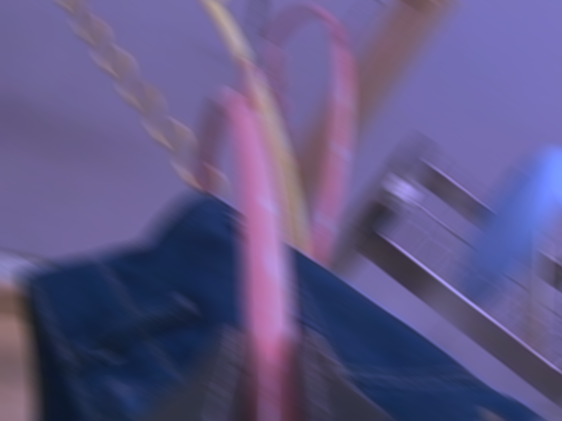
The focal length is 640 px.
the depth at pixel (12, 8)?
Somewhere near 662 millimeters.

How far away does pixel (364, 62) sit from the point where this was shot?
Close to 542 millimeters.

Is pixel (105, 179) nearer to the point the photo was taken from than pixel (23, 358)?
no

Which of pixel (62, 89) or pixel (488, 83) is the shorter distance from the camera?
Looks like pixel (62, 89).

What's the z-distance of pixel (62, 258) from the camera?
886 millimeters, roughly.

